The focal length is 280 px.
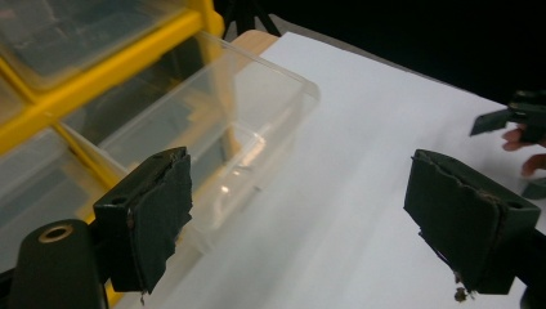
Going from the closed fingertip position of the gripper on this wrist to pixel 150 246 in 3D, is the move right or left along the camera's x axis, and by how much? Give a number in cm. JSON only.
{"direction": "left", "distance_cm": 4.0}

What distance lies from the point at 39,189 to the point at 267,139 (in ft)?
0.467

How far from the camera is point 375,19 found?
1247mm

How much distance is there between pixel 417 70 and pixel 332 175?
3.846 ft

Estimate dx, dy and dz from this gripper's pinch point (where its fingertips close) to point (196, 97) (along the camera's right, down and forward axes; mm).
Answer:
(-66, -50, 91)

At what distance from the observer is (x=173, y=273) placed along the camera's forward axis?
0.971 ft

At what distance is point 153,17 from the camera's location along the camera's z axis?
185 mm

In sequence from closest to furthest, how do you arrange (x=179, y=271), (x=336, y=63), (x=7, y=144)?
1. (x=7, y=144)
2. (x=179, y=271)
3. (x=336, y=63)

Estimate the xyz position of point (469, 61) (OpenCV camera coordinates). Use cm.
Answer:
(79.9, -38.2, 112.9)

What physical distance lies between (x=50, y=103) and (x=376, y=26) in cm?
137.8

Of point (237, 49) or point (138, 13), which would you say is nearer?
point (138, 13)

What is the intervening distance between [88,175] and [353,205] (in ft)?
0.913

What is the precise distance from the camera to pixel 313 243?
0.316 metres

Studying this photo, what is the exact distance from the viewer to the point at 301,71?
0.502 metres

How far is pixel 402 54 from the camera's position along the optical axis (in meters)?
1.284

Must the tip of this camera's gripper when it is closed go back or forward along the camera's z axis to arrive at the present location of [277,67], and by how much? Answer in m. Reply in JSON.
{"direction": "forward", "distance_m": 0.081}

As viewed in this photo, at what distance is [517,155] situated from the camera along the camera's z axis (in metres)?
0.389

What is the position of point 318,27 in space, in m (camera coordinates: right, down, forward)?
(0.237, -0.664, 1.453)

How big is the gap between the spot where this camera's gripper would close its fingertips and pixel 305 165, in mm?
270

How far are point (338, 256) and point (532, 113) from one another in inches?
9.74

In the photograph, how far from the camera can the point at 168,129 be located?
7.75 inches

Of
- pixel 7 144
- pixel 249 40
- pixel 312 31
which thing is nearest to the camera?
pixel 7 144

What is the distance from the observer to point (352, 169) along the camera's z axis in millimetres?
377

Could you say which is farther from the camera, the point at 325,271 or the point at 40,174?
the point at 325,271

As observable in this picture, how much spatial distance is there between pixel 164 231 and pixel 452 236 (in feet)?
0.263

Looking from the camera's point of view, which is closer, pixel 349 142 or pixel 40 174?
pixel 40 174

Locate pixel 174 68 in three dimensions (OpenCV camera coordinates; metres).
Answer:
(-0.095, -0.083, 0.269)
